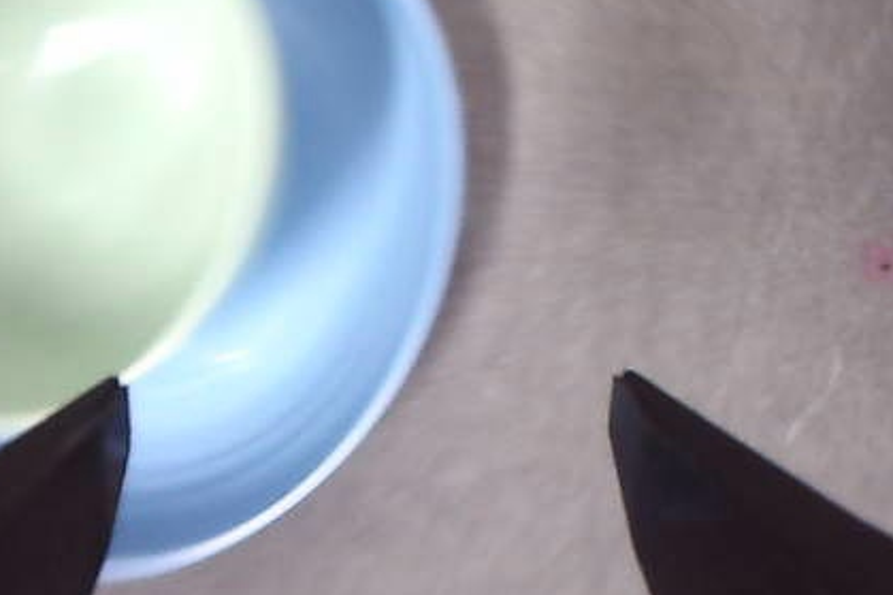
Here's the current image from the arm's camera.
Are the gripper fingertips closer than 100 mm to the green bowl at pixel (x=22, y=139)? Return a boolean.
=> False
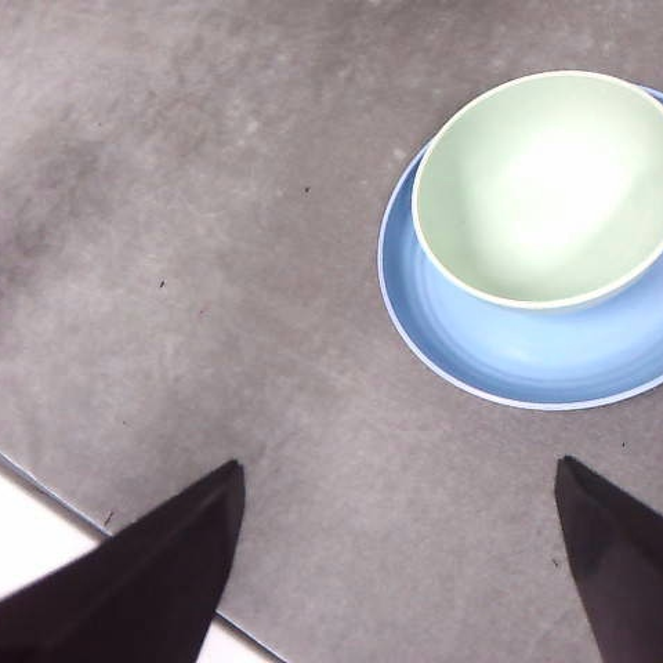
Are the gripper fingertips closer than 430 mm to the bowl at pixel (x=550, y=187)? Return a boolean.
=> True
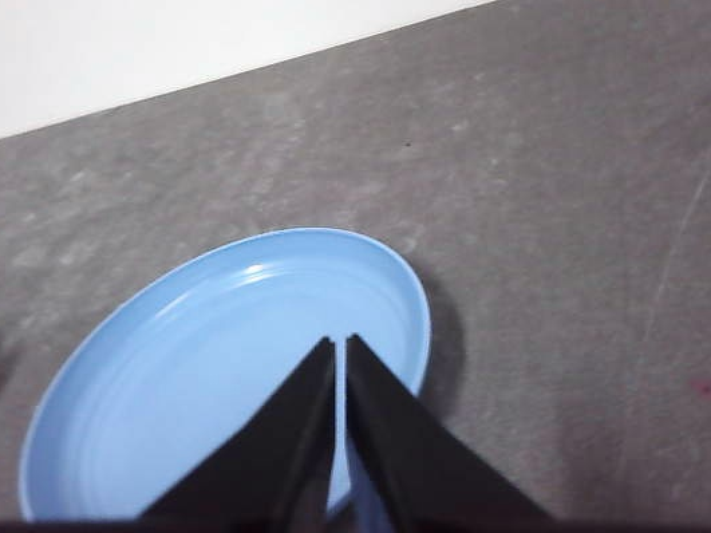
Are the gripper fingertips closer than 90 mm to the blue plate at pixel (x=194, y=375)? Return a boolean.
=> False
